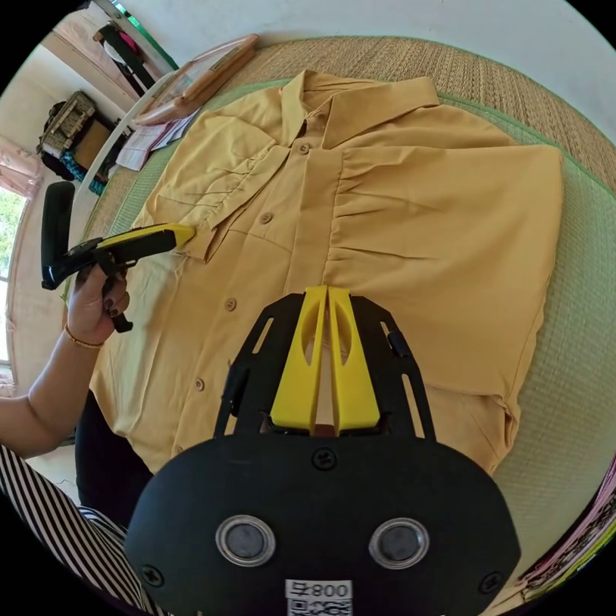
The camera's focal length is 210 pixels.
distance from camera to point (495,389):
126 millimetres.
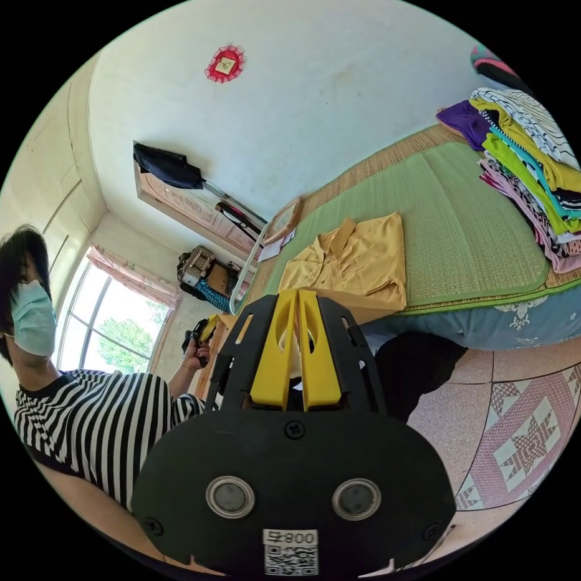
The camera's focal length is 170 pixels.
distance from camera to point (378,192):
606 millimetres.
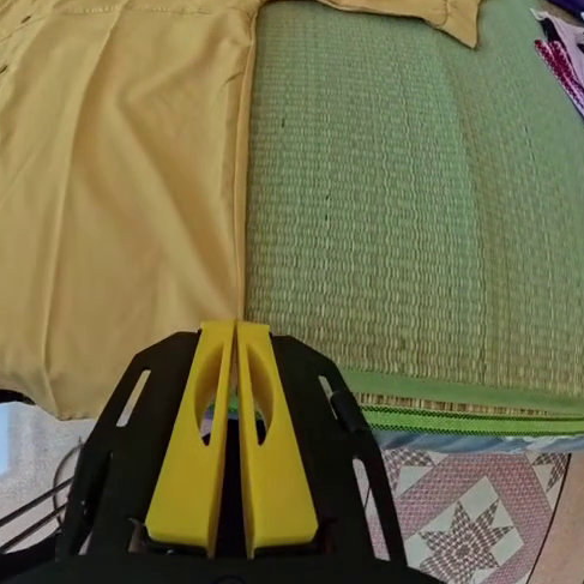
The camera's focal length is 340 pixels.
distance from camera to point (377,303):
211 millimetres.
